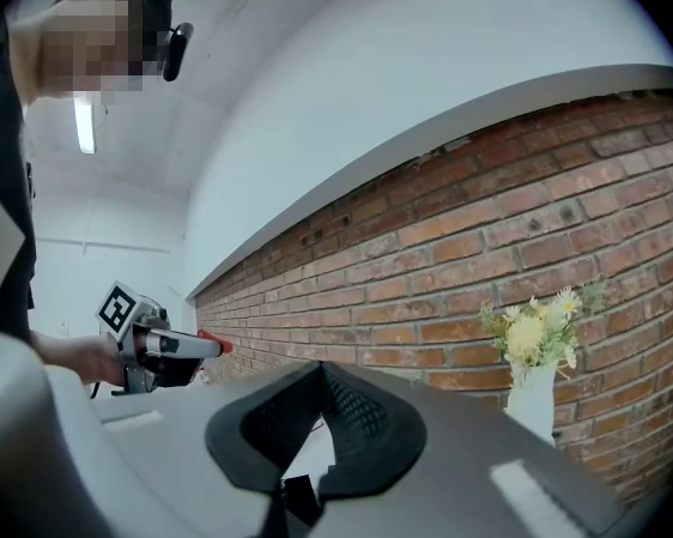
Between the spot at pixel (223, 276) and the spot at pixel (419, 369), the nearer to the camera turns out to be the spot at pixel (419, 369).
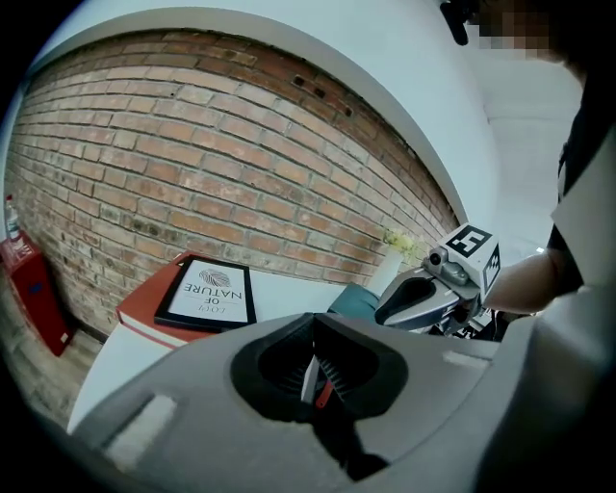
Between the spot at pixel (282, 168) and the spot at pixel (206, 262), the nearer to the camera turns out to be the spot at pixel (206, 262).
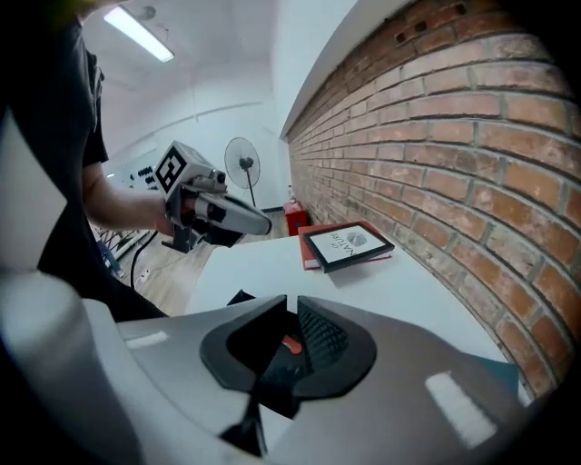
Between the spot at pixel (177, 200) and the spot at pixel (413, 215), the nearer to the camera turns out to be the spot at pixel (177, 200).
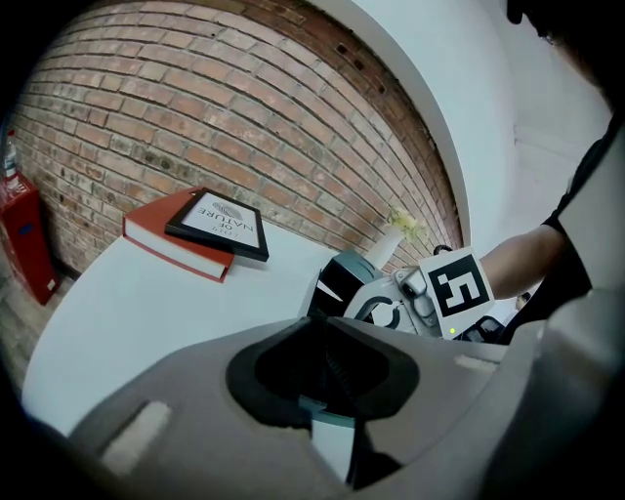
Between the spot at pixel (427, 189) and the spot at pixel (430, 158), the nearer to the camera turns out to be the spot at pixel (430, 158).
